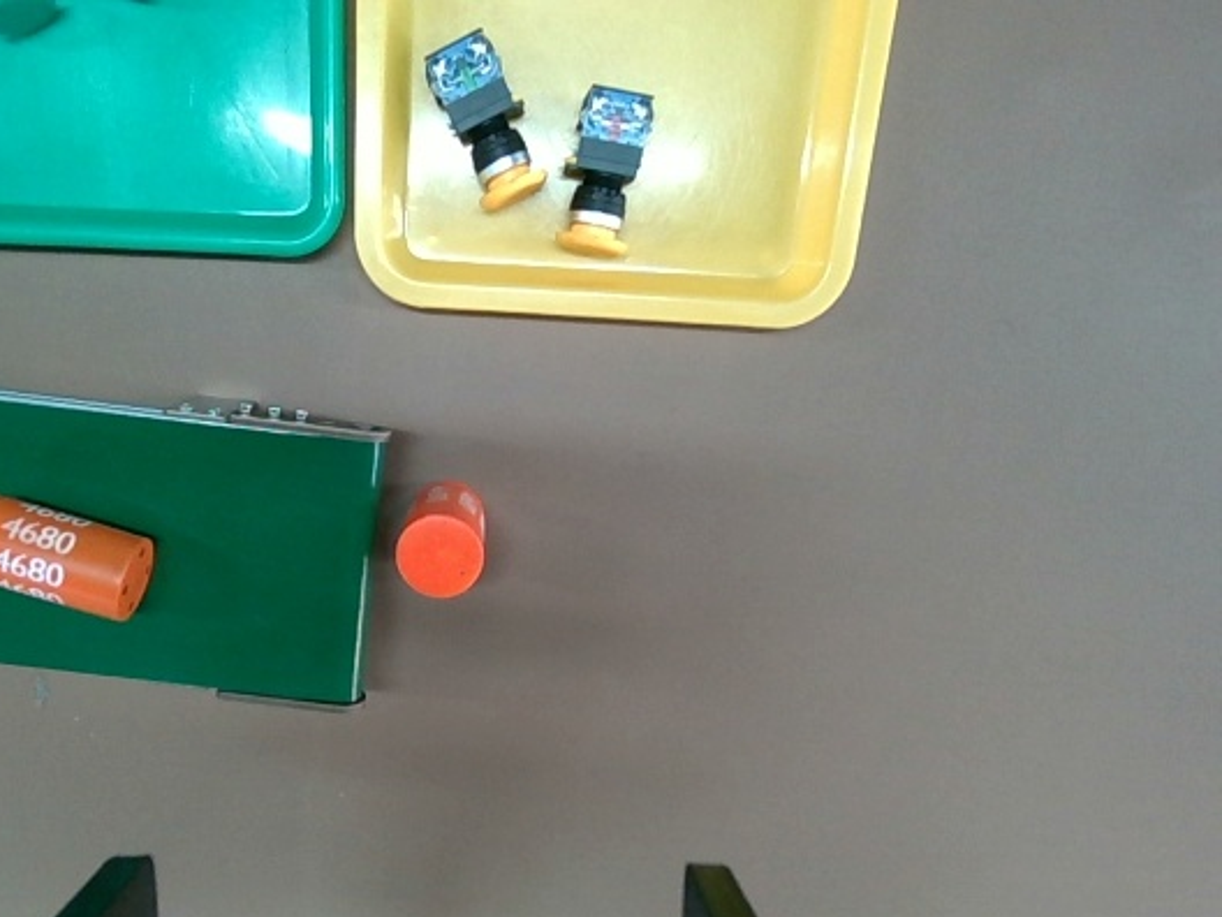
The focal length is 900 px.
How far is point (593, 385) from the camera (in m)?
0.519
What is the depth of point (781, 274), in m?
0.497
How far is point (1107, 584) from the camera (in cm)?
55.2
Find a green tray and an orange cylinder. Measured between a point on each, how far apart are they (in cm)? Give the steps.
Green tray: at (153, 126), depth ≈ 47.9 cm
Orange cylinder: at (31, 549), depth ≈ 45.2 cm
Difference in the image plane ≈ 23.5 cm
Depth difference = 47.9 - 45.2 = 2.7 cm
Distance = √(difference in the image plane² + depth difference²) = √(23.5² + 2.7²) = 23.7 cm
